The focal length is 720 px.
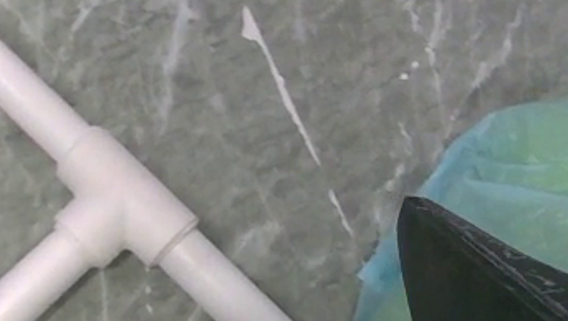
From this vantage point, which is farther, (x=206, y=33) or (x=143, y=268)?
(x=206, y=33)

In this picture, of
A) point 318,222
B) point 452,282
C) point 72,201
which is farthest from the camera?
point 318,222

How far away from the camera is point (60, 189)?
0.36 meters

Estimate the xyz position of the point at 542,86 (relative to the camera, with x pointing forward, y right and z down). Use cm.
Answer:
(43.1, 15.0, -4.4)

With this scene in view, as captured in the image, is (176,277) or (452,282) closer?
(452,282)

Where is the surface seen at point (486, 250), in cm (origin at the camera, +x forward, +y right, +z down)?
(11.4, 3.1, 1.4)

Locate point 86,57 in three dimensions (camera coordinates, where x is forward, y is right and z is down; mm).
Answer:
(381, -108, -56)

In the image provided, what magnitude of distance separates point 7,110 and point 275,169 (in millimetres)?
141

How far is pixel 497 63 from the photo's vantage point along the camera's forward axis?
42.9 centimetres

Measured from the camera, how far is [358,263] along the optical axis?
0.38 metres

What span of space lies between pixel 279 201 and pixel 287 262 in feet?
0.11

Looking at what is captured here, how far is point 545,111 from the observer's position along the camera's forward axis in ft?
1.14

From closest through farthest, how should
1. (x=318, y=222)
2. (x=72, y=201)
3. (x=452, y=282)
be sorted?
(x=452, y=282) < (x=72, y=201) < (x=318, y=222)

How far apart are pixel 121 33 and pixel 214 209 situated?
0.11 m

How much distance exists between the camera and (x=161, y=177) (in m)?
0.37

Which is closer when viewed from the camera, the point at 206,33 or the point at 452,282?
the point at 452,282

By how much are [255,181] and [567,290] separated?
0.937ft

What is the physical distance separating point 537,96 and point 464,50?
0.163 ft

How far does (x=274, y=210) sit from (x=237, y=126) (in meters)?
0.05

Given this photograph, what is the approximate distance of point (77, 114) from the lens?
37.1 centimetres

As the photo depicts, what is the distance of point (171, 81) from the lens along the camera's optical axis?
38.6 centimetres

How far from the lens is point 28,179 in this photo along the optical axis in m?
0.36

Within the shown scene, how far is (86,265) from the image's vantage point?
12.95 inches
